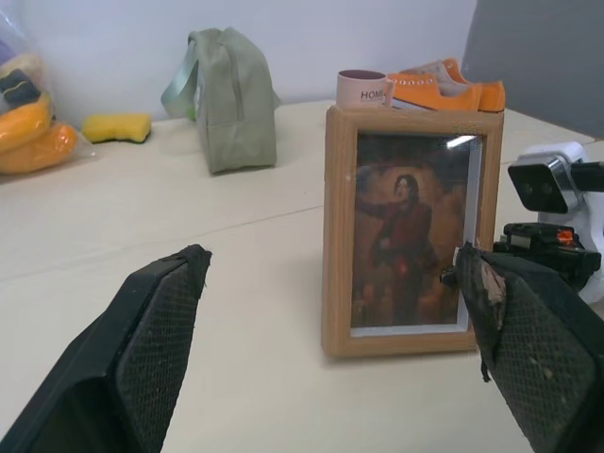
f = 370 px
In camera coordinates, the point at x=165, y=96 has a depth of 55.4 cm.
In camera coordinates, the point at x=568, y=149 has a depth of 23.8 cm.
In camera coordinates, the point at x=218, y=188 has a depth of 44.3 cm.
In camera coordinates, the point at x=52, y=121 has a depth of 47.8 cm.
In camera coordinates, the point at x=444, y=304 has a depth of 24.7 cm.
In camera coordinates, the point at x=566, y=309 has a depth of 6.6 cm.
